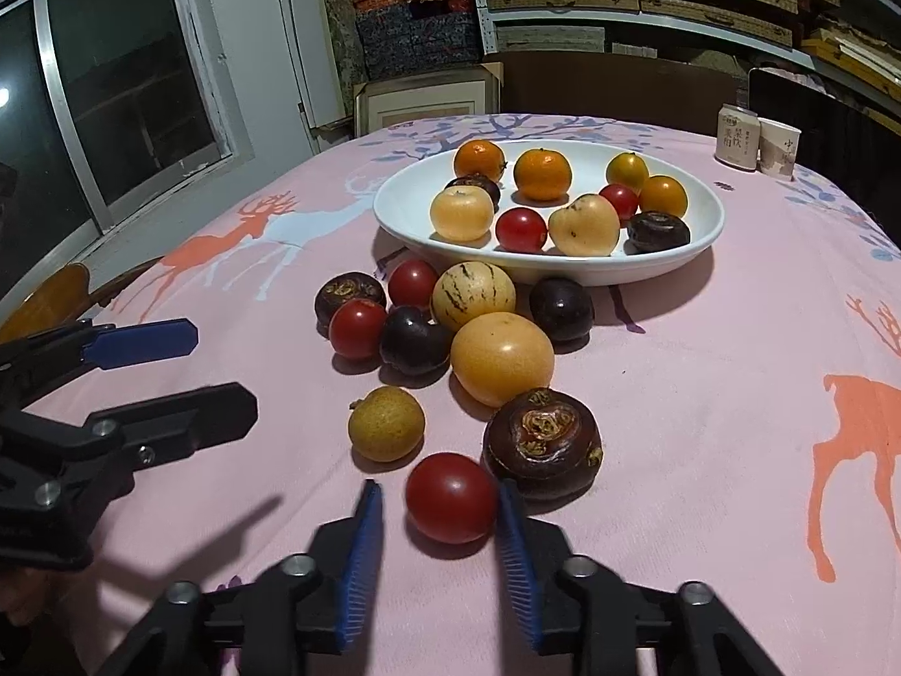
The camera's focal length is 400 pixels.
where is the red tomato at (x=452, y=505) relative to the dark brown fruit at (x=541, y=440) in camera left/right, up/down, forward/back terms? (in cm) Use signs: + is right and down and forward. [-3.0, 1.7, -1.5]
Robot gripper fingers open to 4 centimeters: is the red tomato at (x=452, y=505) narrow enough to fit between them? Yes.
